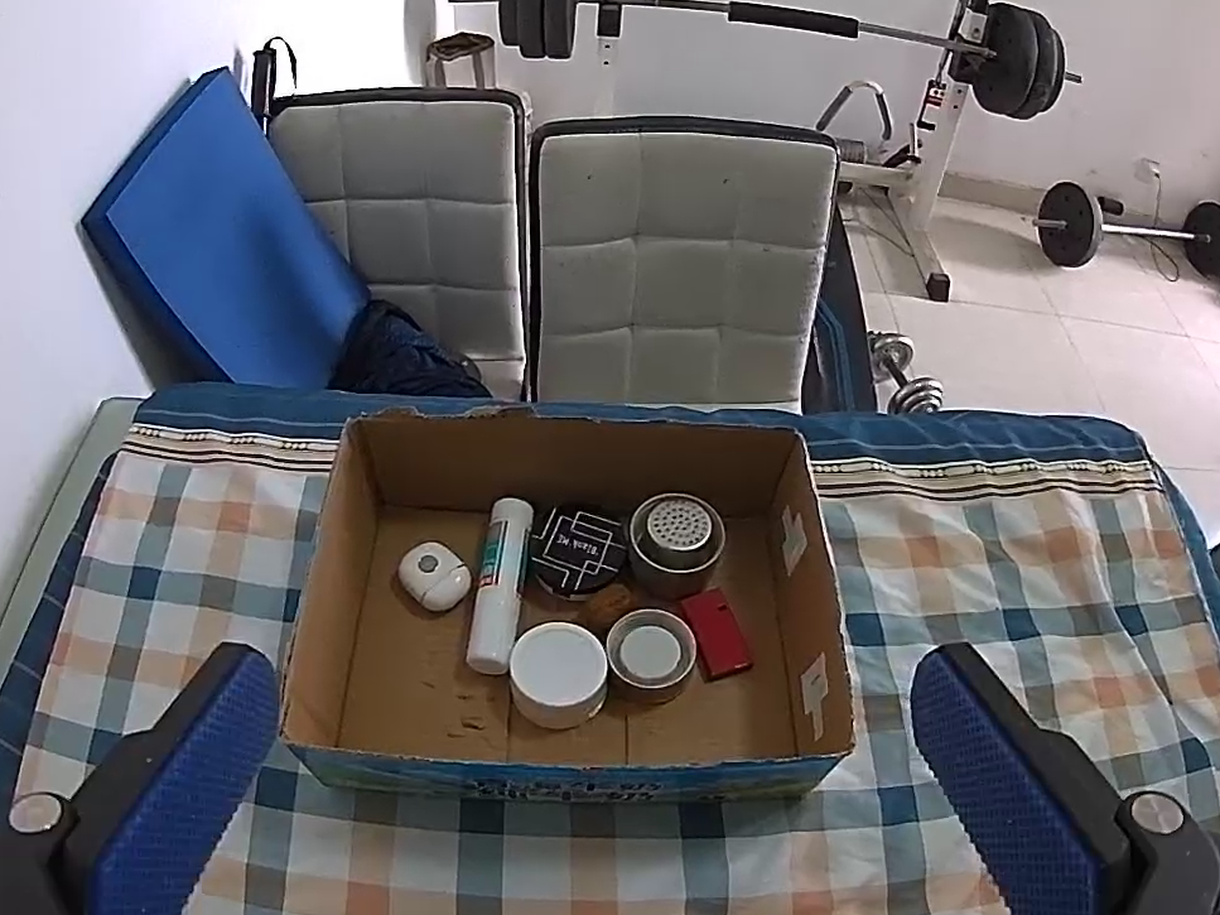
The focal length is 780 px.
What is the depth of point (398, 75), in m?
1.715
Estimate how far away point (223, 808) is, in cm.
9.1
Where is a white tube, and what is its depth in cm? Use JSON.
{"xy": [498, 583], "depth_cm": 55.4}
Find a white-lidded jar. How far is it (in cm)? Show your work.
Pixel: (558, 672)
Edge pixels: (509, 675), (607, 675)
Apparent size = 607 − 509 = 98 px
Physical size ≈ 6.7 cm
Depth = focal length × physical size / apparent size = 780 × 6.7 / 98 = 53.3 cm
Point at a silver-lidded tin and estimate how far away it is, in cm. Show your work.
Pixel: (652, 656)
Edge pixels: (608, 664), (695, 646)
Apparent size = √((695 − 608)² + (664 − 646)²) = 89 px
Physical size ≈ 6.3 cm
Depth = focal length × physical size / apparent size = 780 × 6.3 / 89 = 55.2 cm
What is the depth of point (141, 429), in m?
0.666
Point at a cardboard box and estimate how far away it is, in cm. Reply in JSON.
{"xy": [568, 745], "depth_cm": 50.4}
